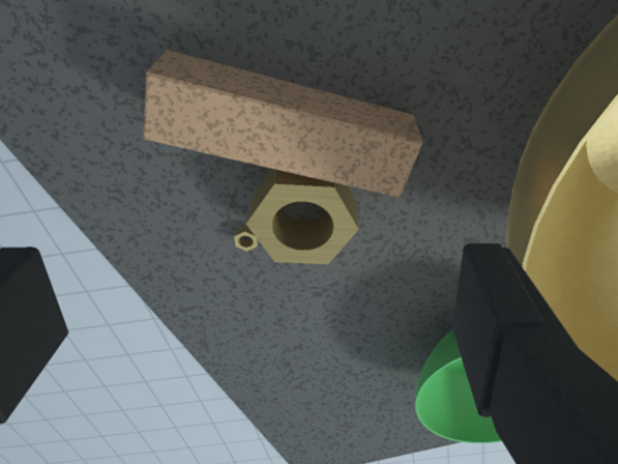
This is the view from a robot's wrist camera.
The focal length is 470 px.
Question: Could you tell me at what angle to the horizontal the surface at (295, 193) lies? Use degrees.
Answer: approximately 0°

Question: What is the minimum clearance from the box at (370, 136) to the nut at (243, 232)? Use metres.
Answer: approximately 0.046m

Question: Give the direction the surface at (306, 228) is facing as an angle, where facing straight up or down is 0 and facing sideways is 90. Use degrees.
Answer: approximately 90°

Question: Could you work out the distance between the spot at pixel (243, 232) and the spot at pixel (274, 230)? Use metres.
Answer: approximately 0.023m

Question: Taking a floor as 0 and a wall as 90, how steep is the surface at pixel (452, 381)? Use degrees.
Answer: approximately 51°

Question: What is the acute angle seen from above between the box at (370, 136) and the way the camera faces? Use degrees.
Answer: approximately 79°

